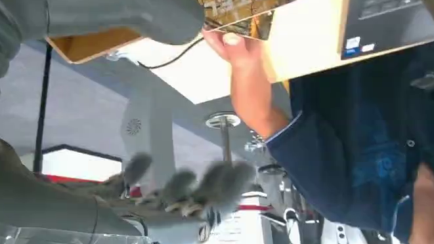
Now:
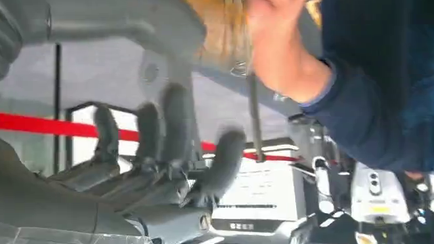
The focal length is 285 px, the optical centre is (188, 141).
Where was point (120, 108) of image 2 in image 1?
[94, 151]
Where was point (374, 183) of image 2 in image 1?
[341, 236]
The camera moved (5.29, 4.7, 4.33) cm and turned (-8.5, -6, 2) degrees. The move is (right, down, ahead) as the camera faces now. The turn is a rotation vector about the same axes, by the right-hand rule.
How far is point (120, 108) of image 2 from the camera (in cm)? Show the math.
In image 1: (94, 151)
Lens distortion: small
With the camera's turn undone = (94, 151) rotated by (8.5, 6, -2) degrees = (125, 112)
Shift in x = 125 − 120 = 5 px, too small to triangulate
Depth ≈ 349.4 cm
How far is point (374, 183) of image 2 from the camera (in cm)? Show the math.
In image 1: (341, 236)
Lens distortion: small
With the camera's turn undone = (341, 236) rotated by (8.5, 6, -2) degrees = (378, 189)
Shift in y = 189 − 183 = 6 px, too small to triangulate
Depth ≈ 163.4 cm
